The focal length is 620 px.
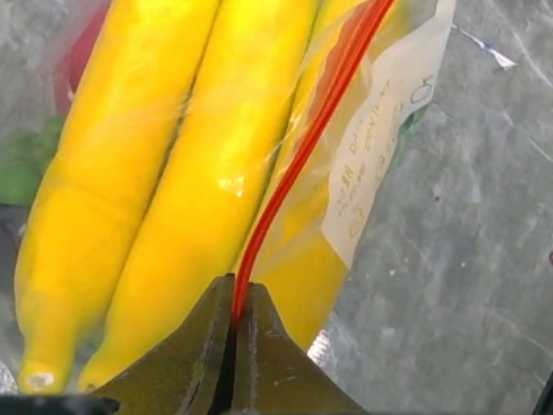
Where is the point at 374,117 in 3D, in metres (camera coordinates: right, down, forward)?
(0.030, -0.028, 0.194)

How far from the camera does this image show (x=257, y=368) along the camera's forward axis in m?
0.090

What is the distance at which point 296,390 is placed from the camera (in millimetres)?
82

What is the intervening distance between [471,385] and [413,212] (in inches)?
4.25

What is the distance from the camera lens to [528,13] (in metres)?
0.385

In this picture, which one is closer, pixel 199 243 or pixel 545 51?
pixel 199 243

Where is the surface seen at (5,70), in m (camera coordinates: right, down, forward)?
(-0.147, -0.074, 0.332)

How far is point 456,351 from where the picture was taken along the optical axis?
36.1cm

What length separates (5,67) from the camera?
0.332 meters

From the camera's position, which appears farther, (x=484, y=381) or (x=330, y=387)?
(x=484, y=381)

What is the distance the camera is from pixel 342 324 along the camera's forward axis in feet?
1.154

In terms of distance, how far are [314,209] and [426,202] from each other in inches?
7.47

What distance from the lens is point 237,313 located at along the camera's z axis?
0.121m

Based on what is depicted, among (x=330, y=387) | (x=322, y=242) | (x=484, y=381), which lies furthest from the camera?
(x=484, y=381)

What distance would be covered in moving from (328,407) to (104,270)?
15.2 centimetres

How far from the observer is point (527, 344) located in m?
0.369

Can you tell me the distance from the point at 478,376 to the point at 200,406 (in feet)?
1.059

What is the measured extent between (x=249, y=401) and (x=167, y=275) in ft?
0.435

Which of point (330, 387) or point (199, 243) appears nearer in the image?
point (330, 387)

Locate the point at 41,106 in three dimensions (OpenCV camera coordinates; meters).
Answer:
(-0.127, -0.055, 0.333)

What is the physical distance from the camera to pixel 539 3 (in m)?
0.387

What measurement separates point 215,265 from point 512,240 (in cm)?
23.4

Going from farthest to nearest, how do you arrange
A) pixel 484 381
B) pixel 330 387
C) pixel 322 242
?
pixel 484 381 → pixel 322 242 → pixel 330 387
